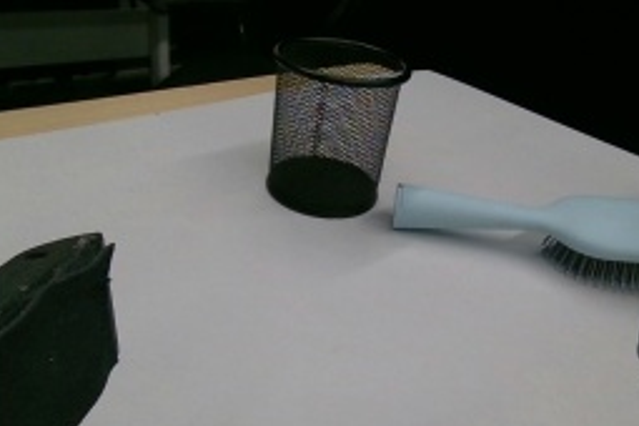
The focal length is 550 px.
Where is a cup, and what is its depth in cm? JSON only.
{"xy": [329, 156], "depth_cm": 35.2}
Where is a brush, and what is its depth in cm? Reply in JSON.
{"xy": [607, 231], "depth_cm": 34.2}
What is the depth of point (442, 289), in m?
0.333
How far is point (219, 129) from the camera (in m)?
0.469
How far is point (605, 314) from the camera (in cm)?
33.9
